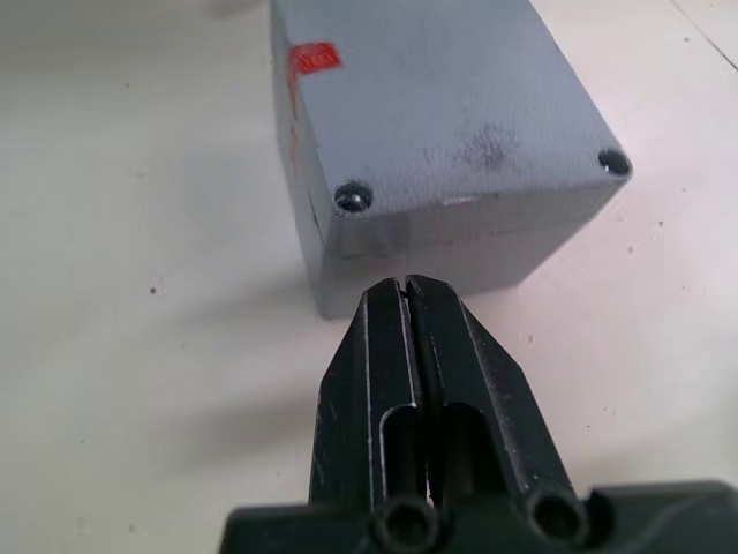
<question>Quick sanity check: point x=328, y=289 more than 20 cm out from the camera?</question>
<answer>No.</answer>
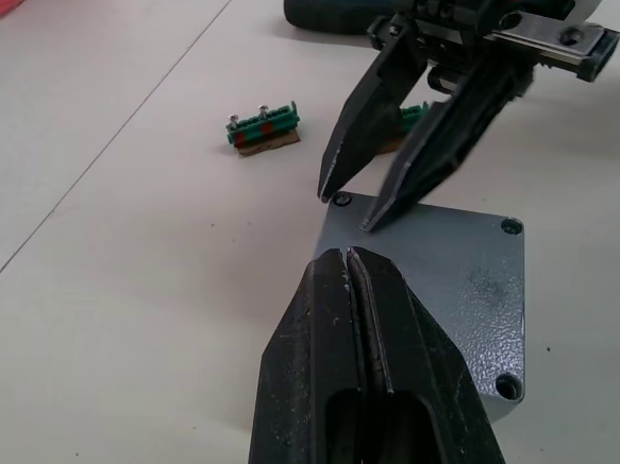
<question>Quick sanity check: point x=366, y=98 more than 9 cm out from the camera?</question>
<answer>Yes.</answer>
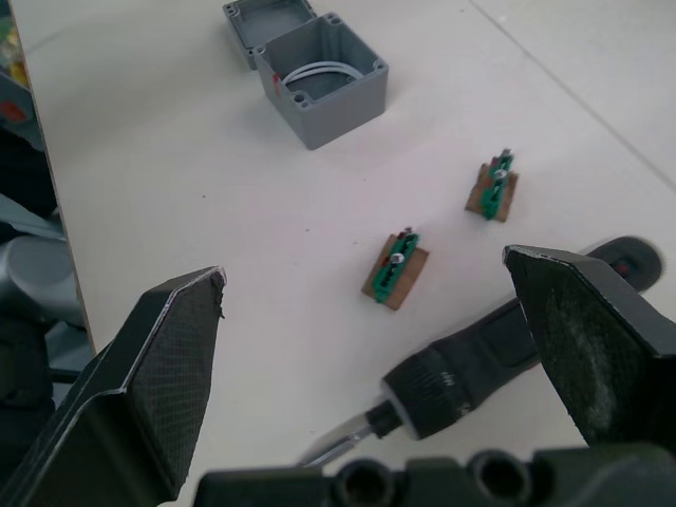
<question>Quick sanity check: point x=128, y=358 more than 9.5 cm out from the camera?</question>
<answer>No.</answer>
